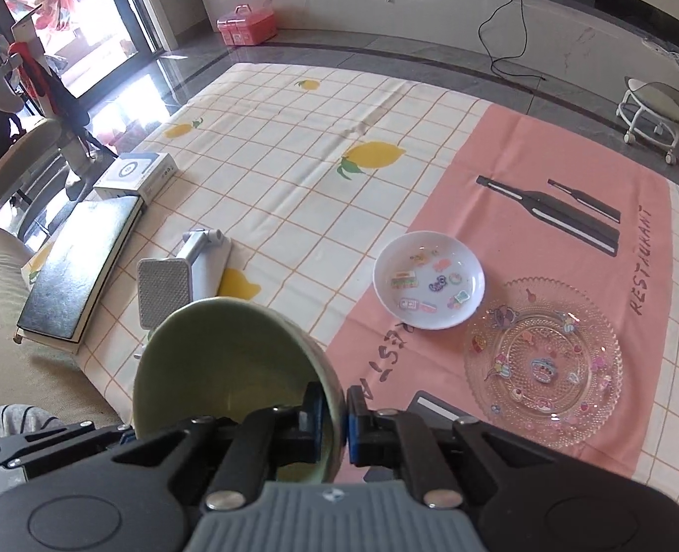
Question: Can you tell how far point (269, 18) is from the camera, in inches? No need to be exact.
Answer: 64 inches

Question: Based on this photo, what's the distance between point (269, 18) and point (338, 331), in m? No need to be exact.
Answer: 1.99 meters

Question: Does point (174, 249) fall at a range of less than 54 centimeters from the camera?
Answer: yes

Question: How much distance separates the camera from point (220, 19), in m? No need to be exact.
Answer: 1.66 meters

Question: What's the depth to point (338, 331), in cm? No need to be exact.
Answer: 31 centimeters

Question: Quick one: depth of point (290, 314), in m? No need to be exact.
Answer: 0.33 meters

